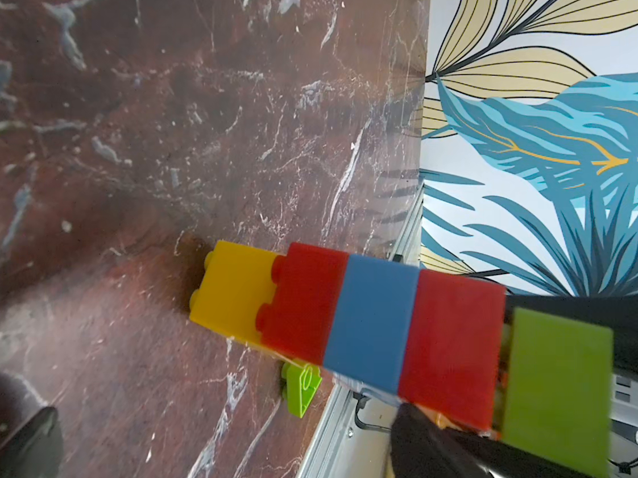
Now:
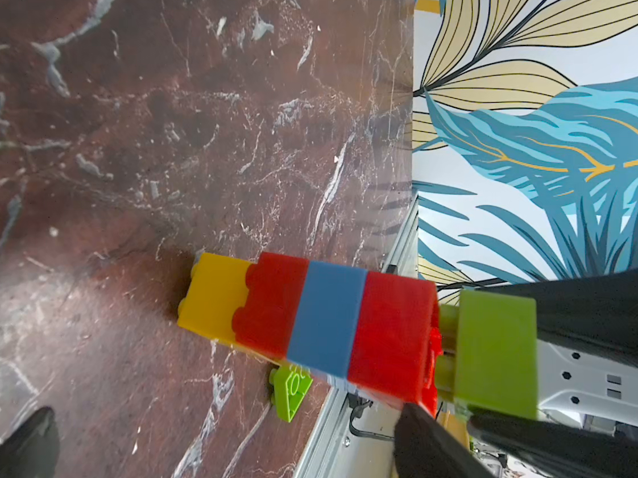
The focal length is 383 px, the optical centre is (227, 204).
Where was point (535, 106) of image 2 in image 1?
[550, 96]
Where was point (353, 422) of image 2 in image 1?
[357, 413]
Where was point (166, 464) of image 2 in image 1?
[180, 469]
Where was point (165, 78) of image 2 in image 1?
[189, 52]
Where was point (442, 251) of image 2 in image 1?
[445, 241]
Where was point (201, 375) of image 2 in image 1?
[216, 375]
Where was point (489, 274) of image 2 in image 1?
[492, 265]
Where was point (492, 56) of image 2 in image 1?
[510, 42]
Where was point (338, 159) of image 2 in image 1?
[354, 147]
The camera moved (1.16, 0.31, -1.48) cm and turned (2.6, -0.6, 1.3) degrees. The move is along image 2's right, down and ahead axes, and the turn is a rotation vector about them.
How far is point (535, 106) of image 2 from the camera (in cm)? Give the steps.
In image 1: (550, 96)
Lens distortion: small, but non-square pixels can throw off triangulation
Estimated depth ≈ 55.8 cm
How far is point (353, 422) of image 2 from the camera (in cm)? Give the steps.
In image 1: (357, 413)
Lens distortion: small, but non-square pixels can throw off triangulation
Estimated depth ≈ 41.7 cm
